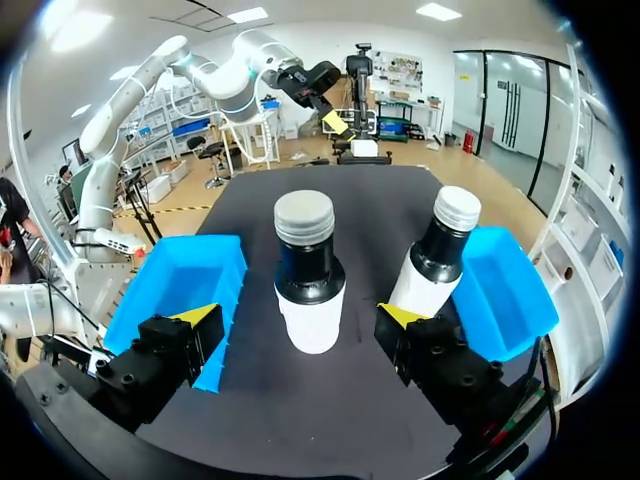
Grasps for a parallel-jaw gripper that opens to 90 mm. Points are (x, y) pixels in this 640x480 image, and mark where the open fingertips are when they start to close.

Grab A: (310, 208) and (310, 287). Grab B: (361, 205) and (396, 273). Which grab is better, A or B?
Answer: A

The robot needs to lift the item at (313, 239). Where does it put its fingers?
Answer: [[251, 242], [363, 251]]

